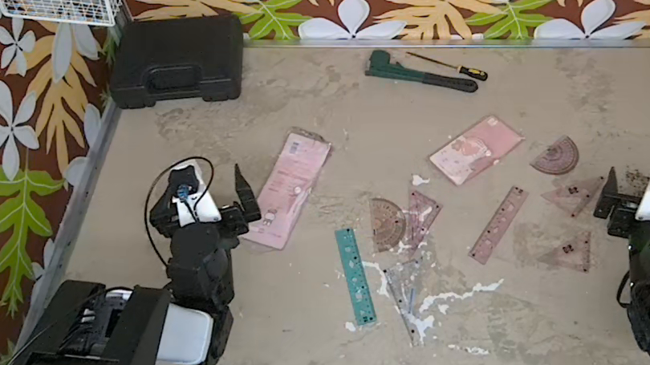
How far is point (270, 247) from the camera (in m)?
0.940
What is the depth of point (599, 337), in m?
0.861
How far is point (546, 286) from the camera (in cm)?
91.4
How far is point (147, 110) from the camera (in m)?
1.124
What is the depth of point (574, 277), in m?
0.921
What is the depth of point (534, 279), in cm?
92.0
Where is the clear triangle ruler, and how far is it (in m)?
(415, 281), 0.910 m
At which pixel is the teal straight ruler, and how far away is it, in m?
(348, 245), 0.950 m
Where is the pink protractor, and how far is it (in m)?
(387, 220), 0.979 m
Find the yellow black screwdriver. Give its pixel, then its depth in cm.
(480, 75), 116.2 cm
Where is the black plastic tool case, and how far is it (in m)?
(191, 58), 1.188 m
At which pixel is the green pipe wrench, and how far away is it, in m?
(382, 63), 1.179 m
